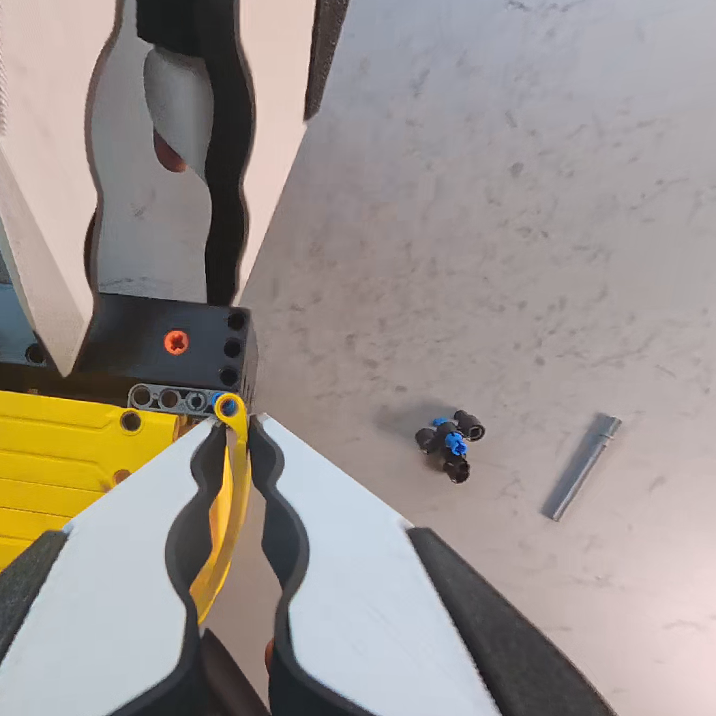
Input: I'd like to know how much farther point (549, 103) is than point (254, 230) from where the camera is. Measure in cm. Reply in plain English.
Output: Point (549, 103) sits 7.6 centimeters further back.
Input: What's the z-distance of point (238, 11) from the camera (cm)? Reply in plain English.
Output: The camera is 13.5 centimeters from point (238, 11).
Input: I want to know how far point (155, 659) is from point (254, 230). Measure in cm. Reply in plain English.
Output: ~12.7 centimeters
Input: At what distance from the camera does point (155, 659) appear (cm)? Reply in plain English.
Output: Somewhere near 6.1 centimeters.
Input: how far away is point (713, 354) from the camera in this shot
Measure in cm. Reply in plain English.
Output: 23.6 centimeters, roughly.
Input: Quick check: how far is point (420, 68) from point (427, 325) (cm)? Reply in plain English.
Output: About 9.3 centimeters apart.
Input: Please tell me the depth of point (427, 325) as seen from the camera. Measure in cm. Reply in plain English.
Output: Its depth is about 23.0 centimeters.
